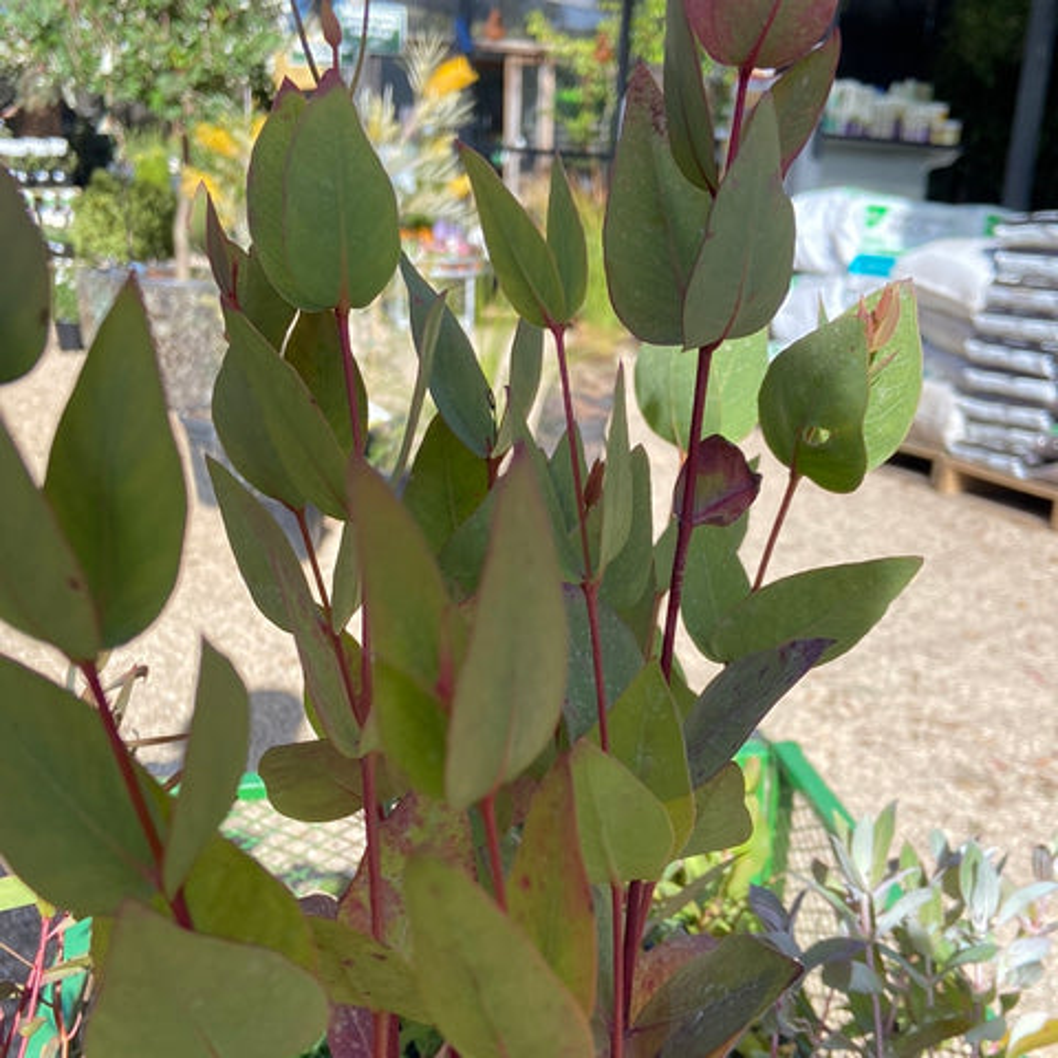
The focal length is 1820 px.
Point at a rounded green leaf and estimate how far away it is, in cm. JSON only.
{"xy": [120, 474], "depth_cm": 39.4}
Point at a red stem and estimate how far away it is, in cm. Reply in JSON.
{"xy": [583, 545], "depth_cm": 42.5}
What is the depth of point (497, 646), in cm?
38.8
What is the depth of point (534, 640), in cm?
38.9
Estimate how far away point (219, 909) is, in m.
0.403
